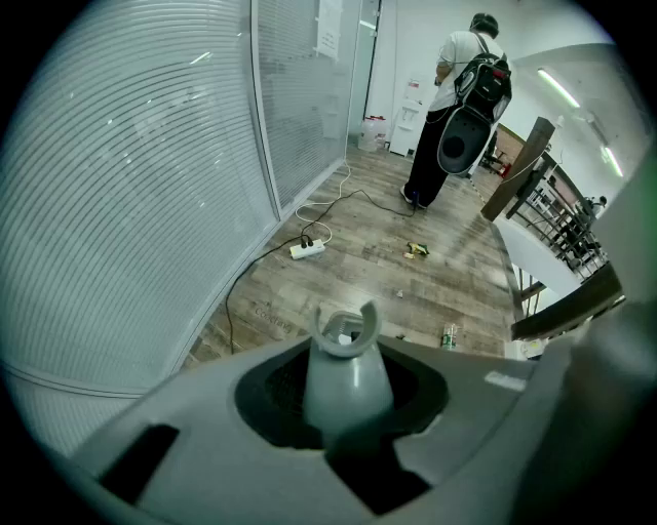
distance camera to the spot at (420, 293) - 88 cm
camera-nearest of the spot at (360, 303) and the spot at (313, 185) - the spot at (360, 303)
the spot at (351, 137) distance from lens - 249 cm
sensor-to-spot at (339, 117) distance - 126 cm
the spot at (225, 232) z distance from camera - 72 cm
